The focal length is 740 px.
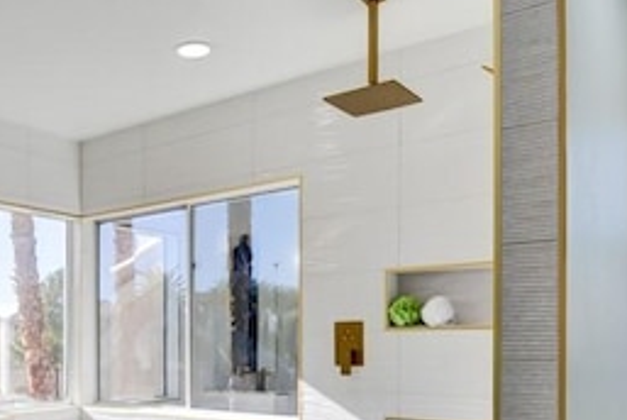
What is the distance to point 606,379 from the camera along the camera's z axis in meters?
2.23

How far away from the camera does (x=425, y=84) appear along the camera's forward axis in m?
3.55

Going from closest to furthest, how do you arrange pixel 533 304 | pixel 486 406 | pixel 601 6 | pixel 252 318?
pixel 533 304
pixel 601 6
pixel 486 406
pixel 252 318

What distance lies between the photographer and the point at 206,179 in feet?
13.6

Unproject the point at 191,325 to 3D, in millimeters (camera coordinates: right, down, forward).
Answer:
(-713, 679, 4266)

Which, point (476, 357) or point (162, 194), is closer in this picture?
point (476, 357)

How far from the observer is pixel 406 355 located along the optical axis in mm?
3417

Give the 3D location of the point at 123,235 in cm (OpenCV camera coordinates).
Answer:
(-122, 16, 463)

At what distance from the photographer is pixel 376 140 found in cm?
363

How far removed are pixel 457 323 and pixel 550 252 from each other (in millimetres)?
1675

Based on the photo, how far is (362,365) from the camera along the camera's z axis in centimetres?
350

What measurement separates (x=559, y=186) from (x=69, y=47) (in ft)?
7.28

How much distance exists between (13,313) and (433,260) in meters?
2.42

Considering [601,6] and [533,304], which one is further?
[601,6]

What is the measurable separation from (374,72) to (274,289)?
1.36 metres

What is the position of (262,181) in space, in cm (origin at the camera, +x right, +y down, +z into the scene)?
(-28, -14, 395)

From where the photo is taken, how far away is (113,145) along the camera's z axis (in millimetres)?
4563

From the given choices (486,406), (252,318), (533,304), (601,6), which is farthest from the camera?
(252,318)

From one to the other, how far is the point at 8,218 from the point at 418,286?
7.82 feet

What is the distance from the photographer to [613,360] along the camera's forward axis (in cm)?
234

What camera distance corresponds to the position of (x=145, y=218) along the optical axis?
179 inches

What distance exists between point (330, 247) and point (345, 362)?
1.83 feet
